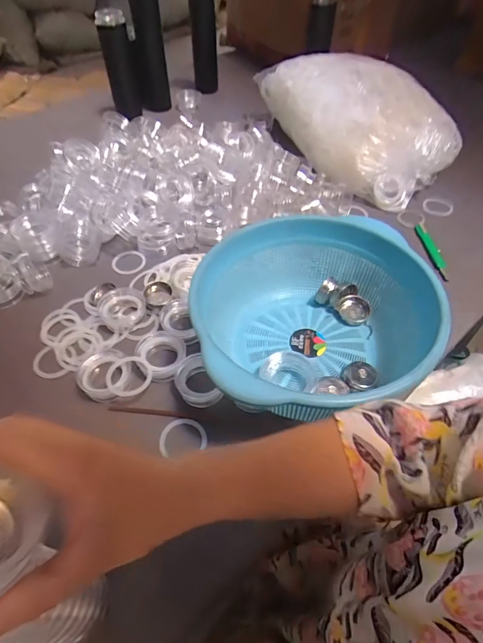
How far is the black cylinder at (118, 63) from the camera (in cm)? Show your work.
Edges: (105, 7), (132, 119)
Actual size ≈ 28.9 cm
Apparent size = √((132 − 105)² + (119 − 7)²) = 115 px
Focal length ≈ 390 px
Distance = focal length × actual size ÷ apparent size = 390 × 28.9 ÷ 115 = 98.0 cm
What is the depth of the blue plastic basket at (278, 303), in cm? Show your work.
Edges: (190, 317), (451, 317)
Actual size ≈ 32.4 cm
Apparent size = 451 − 190 = 261 px
Distance = focal length × actual size ÷ apparent size = 390 × 32.4 ÷ 261 = 48.4 cm
